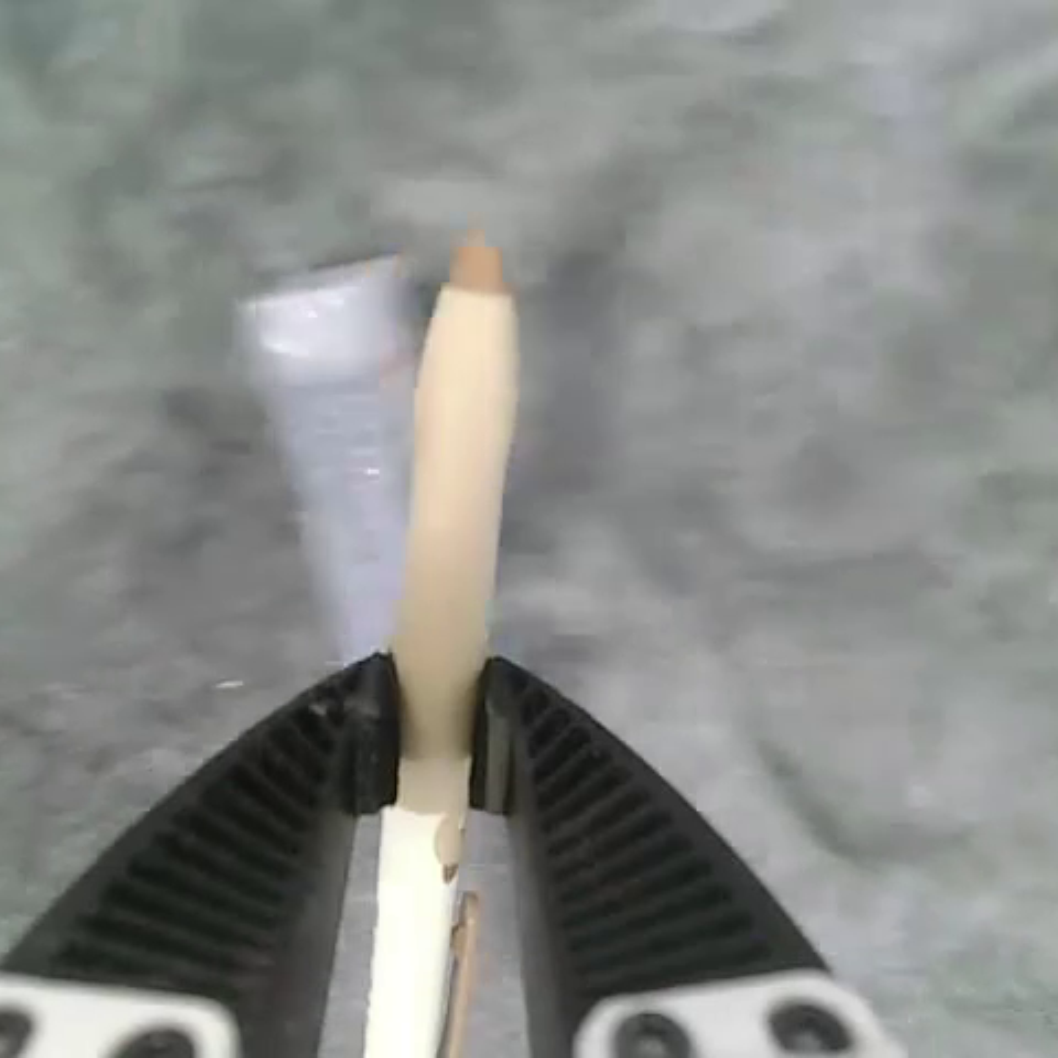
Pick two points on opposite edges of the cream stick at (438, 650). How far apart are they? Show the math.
Actual size: about 1.2 cm
Opposite edges: (392, 645), (486, 656)
Apparent size = sqrt((486 - 392)^2 + (656 - 645)^2) = 95 px
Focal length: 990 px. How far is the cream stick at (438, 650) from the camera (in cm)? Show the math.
Distance = focal length * actual size / apparent size = 990 * 1.2 / 95 = 12.5 cm
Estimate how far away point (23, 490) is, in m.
0.15
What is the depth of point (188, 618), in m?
0.16
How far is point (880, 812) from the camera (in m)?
0.18
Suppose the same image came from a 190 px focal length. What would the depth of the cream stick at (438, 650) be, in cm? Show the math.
Distance = focal length * actual size / apparent size = 190 * 1.2 / 95 = 2.4 cm
